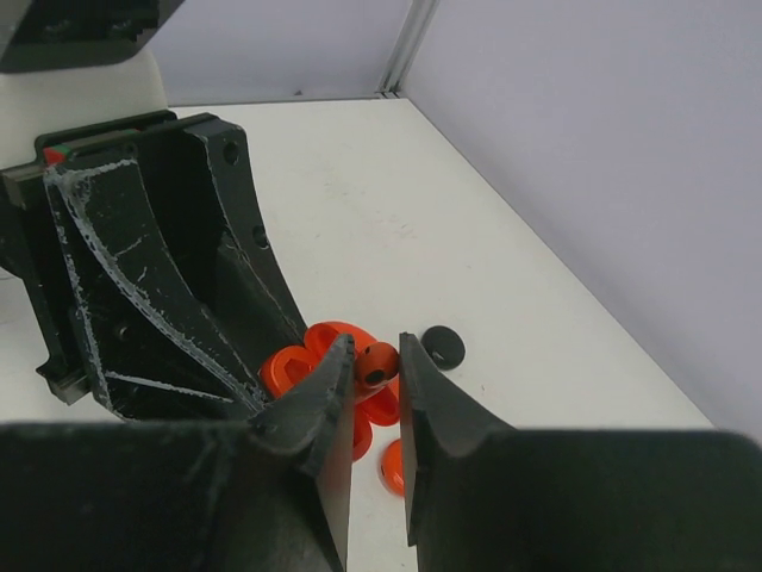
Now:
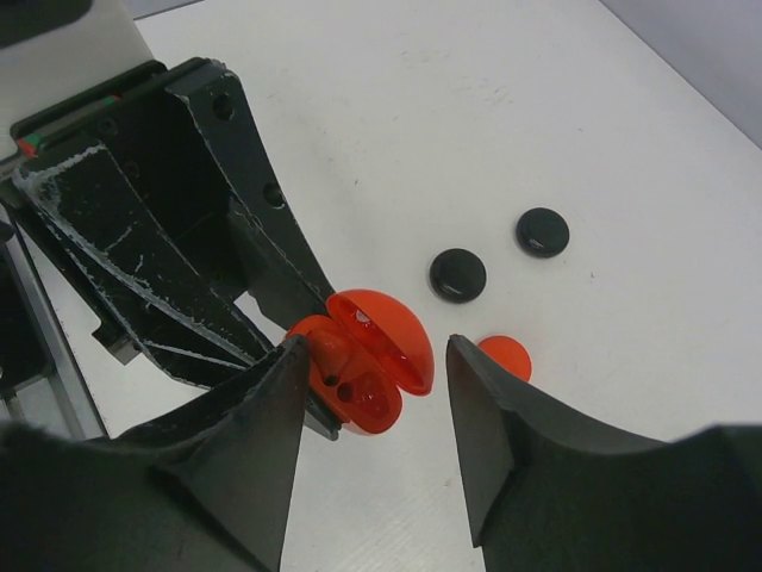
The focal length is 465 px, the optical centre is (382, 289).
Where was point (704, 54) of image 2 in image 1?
[554, 223]
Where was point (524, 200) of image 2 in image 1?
[428, 318]
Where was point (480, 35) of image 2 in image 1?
[390, 181]
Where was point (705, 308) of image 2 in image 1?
[572, 421]
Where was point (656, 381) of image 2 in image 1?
hidden
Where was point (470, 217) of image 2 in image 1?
[382, 328]
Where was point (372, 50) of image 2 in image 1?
[299, 177]
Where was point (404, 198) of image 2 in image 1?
[323, 305]
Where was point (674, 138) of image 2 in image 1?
[538, 282]
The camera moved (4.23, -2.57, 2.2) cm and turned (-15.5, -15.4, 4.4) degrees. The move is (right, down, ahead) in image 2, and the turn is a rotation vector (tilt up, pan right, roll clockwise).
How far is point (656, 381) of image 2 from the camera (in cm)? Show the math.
Match in image 1: hidden, so can't triangulate
Depth by eye ~ 39.4 cm
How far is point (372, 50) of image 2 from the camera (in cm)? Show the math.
Match in image 1: (299, 177)
Lens distortion: small
With the camera's turn undone = (299, 177) rotated by (15.5, 15.4, -4.4) degrees = (409, 36)
Shift in x = 409 - 372 = 37 px
Pixels from centre = 409 - 382 = 27 px
Depth = (focal length * move right - pixels from centre * move ahead) / shift = (465 * 4.23 - 27 * 2.2) / 37 = (1966.95 - 59.4) / 37 = 1907.55 / 37 = 51.6 cm
